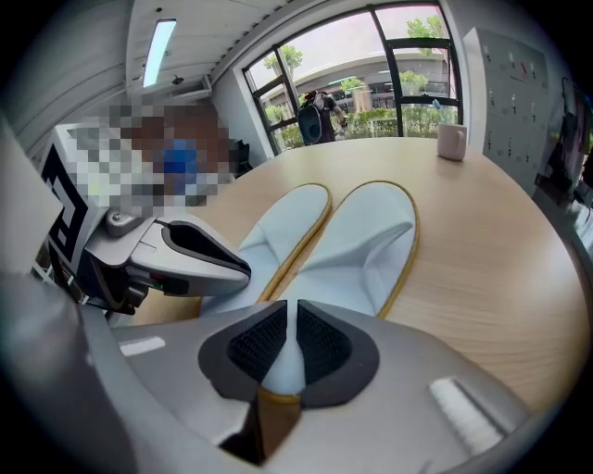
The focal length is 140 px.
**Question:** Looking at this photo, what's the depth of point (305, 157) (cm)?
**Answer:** It's 54.7 centimetres away.

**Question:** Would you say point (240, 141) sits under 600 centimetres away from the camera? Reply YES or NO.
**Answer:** YES

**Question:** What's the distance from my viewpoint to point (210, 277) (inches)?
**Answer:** That's 4.0 inches.

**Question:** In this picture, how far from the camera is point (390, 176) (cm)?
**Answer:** 23.5 centimetres from the camera.

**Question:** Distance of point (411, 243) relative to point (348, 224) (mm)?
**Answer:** Around 71 millimetres.

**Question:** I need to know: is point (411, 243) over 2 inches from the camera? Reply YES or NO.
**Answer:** YES

